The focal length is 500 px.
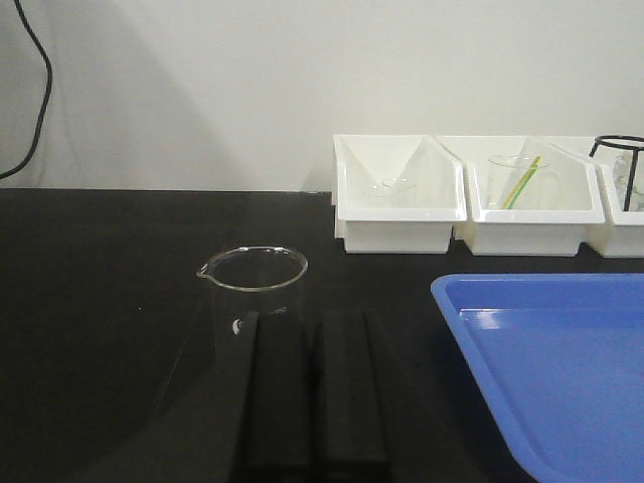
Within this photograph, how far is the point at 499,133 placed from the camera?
0.827 meters

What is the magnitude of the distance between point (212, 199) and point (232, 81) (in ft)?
0.650

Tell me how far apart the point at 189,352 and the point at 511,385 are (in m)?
0.266

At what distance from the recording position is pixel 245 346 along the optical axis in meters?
0.097

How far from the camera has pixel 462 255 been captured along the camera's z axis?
0.620 meters

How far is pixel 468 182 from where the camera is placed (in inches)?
23.53

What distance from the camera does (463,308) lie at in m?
0.490

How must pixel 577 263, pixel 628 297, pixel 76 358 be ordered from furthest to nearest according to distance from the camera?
pixel 577 263 → pixel 628 297 → pixel 76 358

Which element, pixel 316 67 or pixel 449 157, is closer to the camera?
pixel 449 157

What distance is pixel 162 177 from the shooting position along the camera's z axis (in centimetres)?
87.6

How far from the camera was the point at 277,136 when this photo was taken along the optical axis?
0.843 meters

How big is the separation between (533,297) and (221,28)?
599mm

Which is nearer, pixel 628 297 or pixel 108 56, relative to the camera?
pixel 628 297

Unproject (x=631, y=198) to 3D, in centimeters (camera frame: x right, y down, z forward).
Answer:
(41.6, -2.9, 62.5)

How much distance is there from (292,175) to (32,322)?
487mm

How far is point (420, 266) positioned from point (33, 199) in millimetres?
639

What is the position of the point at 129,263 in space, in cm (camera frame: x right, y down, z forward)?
(-20.7, 5.0, 60.2)

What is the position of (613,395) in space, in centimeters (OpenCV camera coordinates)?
(23.6, 13.2, 37.5)

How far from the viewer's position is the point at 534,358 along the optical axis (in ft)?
1.376

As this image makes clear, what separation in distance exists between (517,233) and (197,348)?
0.399 m

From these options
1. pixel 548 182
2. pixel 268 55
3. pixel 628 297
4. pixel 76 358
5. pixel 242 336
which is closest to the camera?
pixel 242 336

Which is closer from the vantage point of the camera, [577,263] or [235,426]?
[235,426]

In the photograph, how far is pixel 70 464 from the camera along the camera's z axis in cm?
32.3
